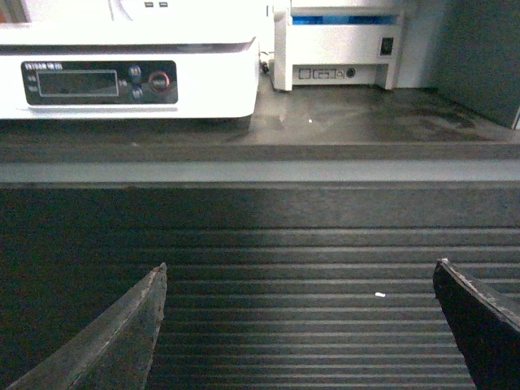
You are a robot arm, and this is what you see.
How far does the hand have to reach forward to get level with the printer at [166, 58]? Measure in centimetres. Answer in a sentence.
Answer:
Counting only the direction the gripper points, the printer at [166, 58] is ahead of the jaw tips by 22.0 centimetres.
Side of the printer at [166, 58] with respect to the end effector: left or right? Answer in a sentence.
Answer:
Aligning the TCP with the printer at [166, 58] requires a shift to the left.
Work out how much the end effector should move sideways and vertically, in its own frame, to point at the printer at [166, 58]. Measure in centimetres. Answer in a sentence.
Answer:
To line the gripper up with the printer at [166, 58] in its own frame, it should move 9.6 centimetres left and 3.6 centimetres up.
